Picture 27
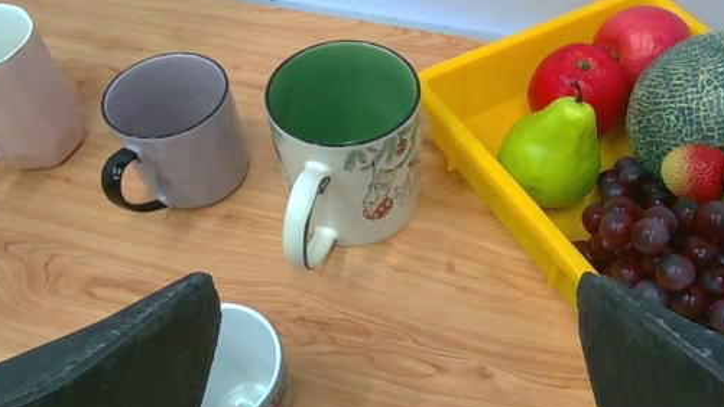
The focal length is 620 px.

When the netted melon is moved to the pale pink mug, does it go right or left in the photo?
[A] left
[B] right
A
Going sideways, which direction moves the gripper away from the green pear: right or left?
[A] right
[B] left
B
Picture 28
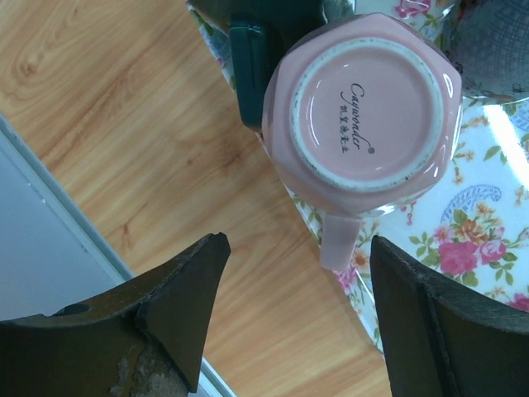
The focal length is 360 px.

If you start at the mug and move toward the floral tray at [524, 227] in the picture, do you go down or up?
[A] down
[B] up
A
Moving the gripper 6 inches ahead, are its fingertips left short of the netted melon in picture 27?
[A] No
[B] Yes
B
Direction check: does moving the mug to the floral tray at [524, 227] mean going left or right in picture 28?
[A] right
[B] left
A
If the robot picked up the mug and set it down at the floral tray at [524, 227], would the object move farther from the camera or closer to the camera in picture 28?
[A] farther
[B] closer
A
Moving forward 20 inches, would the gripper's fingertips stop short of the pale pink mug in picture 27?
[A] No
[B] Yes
A
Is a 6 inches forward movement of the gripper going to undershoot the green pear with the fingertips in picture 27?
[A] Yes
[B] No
A
